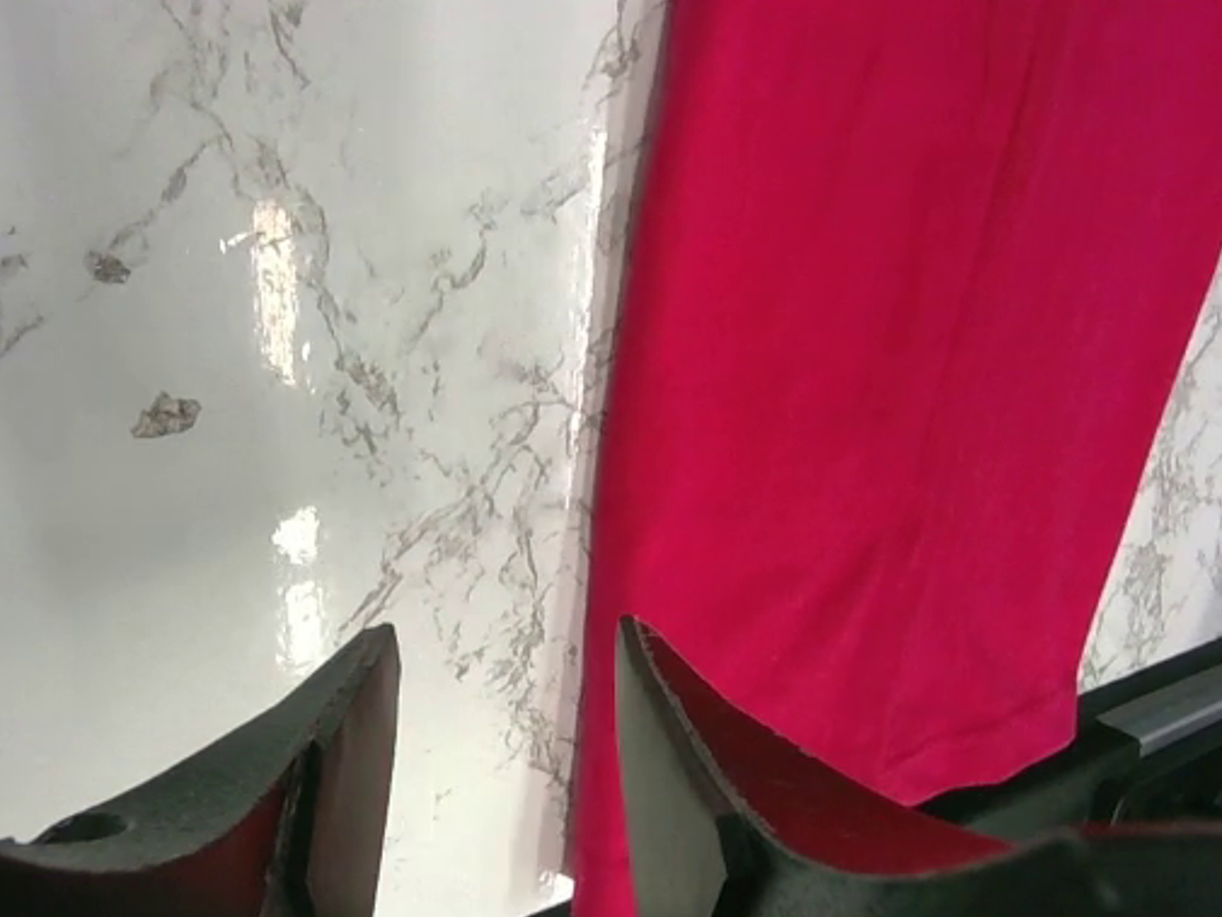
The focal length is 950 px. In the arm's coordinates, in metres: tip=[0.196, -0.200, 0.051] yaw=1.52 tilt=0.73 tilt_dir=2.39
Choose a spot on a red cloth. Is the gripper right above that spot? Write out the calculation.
Red cloth: at (947, 172)
Going straight down, the gripper lands at: (392, 559)
Error right in the picture ≈ 0.134 m
Error up in the picture ≈ 0.072 m
Picture right, in the arm's axes = (cos(yaw), sin(yaw)) = (cos(1.52), sin(1.52)) = (0.051, 0.999)
Picture up, in the arm's axes = (-sin(yaw), cos(yaw)) = (-0.999, 0.051)
Move = error right · picture right + error up · picture up = 0.134 · (0.051, 0.999) + 0.072 · (-0.999, 0.051) = (-0.065, 0.138) m
New position = tip + move = (0.196, -0.200) + (-0.065, 0.138) = (0.131, -0.062) m
Distance to move = √((-0.065)² + 0.138²) = 0.153 m
Lined up (within 0.02 m)? 0.153 ≥ 0.02, so no
